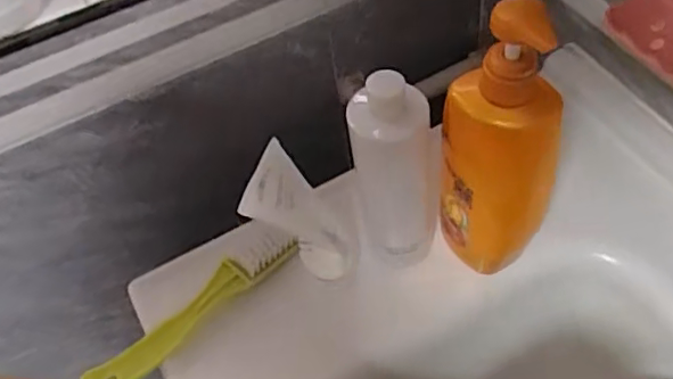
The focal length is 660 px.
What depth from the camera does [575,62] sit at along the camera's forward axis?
723mm

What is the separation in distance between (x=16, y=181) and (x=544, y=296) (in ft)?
1.731

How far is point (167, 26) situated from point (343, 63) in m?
0.343

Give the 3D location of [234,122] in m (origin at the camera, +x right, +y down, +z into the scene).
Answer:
(-0.116, -0.077, 0.771)

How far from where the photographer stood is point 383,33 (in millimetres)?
865

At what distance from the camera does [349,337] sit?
58.0cm

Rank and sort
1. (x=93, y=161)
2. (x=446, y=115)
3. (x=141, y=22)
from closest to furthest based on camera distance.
(x=446, y=115) → (x=141, y=22) → (x=93, y=161)

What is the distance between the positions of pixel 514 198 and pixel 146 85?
0.398 meters

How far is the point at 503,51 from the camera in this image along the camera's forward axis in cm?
41.3

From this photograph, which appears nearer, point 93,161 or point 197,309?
point 197,309

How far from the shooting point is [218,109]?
751 mm

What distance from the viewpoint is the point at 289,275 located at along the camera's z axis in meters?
0.582

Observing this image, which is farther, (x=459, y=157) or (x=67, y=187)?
(x=67, y=187)

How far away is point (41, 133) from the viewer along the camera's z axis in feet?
2.199

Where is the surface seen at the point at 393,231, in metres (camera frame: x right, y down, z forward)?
(0.049, 0.036, 0.565)

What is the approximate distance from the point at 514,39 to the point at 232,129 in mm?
451

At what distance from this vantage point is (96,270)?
2.815ft

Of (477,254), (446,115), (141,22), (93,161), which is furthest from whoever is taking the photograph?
(93,161)

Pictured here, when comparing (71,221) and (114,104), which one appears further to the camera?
(71,221)

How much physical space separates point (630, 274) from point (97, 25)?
21.32 inches

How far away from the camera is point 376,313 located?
1.912ft

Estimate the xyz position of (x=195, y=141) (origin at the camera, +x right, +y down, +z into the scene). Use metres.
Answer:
(-0.162, -0.056, 0.782)

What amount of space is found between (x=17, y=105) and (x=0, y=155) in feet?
0.187
